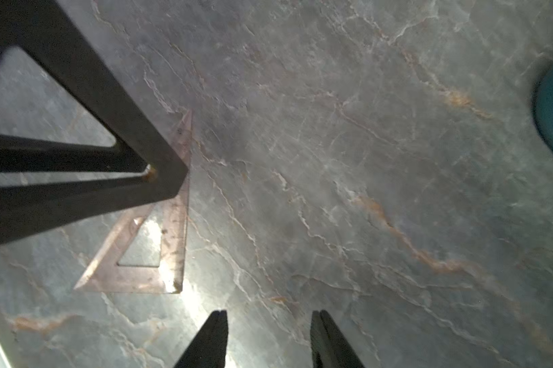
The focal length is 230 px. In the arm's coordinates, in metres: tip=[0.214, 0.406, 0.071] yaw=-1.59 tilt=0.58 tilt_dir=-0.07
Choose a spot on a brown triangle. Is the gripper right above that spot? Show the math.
Brown triangle: pixel (173, 228)
Where the gripper would land: (264, 288)
Error right in the picture: about -0.063 m
Error up in the picture: about 0.038 m
Picture right, in the arm's axes = (cos(yaw), sin(yaw)) = (cos(-1.59), sin(-1.59)) = (-0.019, -1.000)
Picture up, in the arm's axes = (-sin(yaw), cos(yaw)) = (1.000, -0.019)
Move = error right * picture right + error up * picture up = -0.063 * (-0.019, -1.000) + 0.038 * (1.000, -0.019) = (0.039, 0.062) m
New position = tip + move = (0.214, 0.406) + (0.039, 0.062) = (0.253, 0.468) m
Distance to move = sqrt(0.039^2 + 0.062^2) = 0.073 m
Lined up (within 0.02 m)? 0.073 >= 0.02, so no
